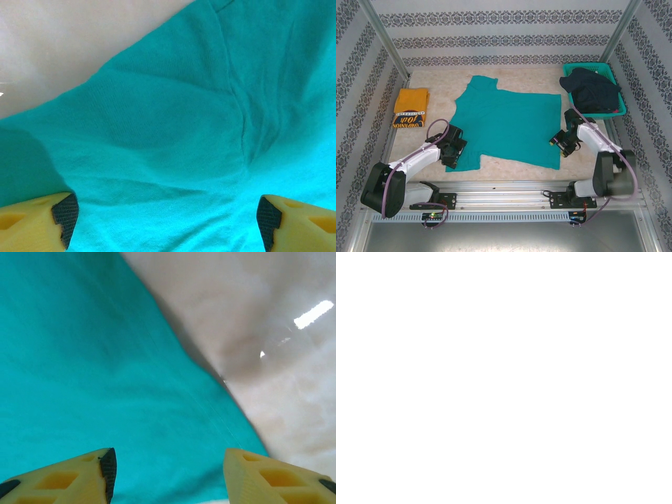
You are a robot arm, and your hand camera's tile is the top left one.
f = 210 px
Robot, how far up or down in your own frame do you need to shift to line up with the teal cloth at (173, 136)?

Should be 1.1 inches up.

How deep is the teal cloth at (173, 136) relative to the fingertips, in the gripper's pointing direction?

The teal cloth at (173, 136) is 0.4 inches ahead.

